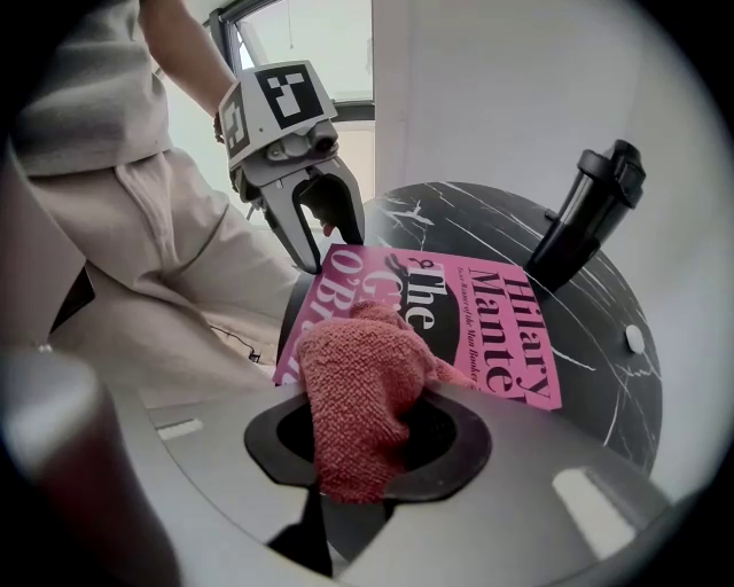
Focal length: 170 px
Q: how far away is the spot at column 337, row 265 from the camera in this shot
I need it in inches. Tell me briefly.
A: The spot at column 337, row 265 has a depth from the camera of 7.2 in.
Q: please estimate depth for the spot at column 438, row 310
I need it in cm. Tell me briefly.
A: The estimated depth of the spot at column 438, row 310 from the camera is 14.8 cm.
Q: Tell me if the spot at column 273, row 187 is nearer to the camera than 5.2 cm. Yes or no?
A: no
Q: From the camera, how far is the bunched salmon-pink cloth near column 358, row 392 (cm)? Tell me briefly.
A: From the lens, the bunched salmon-pink cloth near column 358, row 392 is about 5.9 cm away.
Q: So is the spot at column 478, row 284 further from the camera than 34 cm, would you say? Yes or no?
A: no
